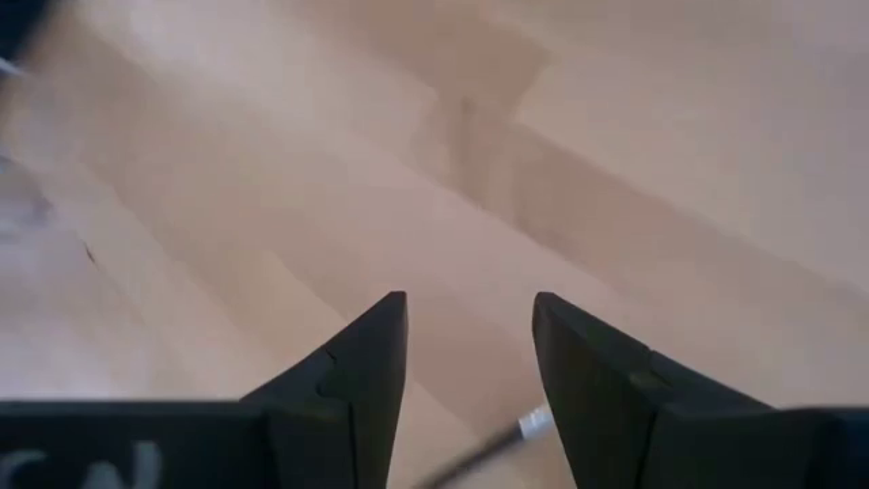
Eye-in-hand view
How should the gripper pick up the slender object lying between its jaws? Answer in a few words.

Grip it gently across its width.

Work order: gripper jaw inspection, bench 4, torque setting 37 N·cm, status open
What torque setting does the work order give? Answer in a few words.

37 N·cm

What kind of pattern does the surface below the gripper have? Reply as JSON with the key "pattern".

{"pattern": "wood-like planks in lighter and darker shades"}

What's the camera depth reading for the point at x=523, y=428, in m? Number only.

0.20

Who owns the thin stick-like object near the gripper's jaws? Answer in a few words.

Can't tell from the photo.

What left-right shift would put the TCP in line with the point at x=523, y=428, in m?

right: 0.03

